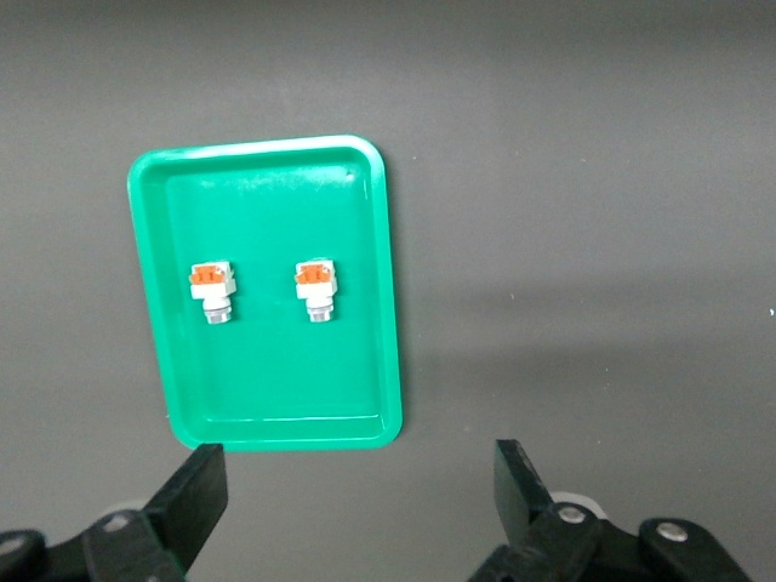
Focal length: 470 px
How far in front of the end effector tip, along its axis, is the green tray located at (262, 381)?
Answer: 372 millimetres.
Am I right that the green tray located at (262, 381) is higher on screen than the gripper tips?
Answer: Yes.
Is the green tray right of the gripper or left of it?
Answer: Left.
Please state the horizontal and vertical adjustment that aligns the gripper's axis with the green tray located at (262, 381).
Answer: Left by 139 millimetres and down by 69 millimetres.
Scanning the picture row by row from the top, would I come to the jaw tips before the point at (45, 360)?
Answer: No.
